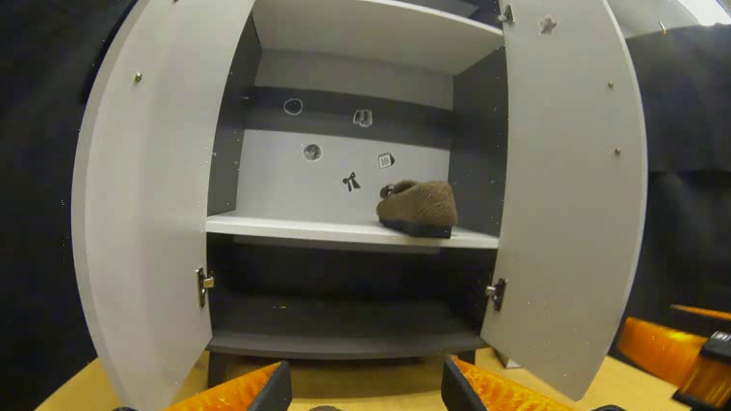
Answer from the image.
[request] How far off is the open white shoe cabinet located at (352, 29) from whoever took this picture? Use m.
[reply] 0.52m
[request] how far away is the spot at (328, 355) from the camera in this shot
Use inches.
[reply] 16in
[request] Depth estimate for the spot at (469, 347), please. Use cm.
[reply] 45cm
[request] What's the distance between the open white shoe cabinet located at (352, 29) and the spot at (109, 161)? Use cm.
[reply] 53cm
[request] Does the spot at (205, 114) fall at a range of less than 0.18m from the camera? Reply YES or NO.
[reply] NO
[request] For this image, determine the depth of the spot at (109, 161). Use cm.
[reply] 16cm
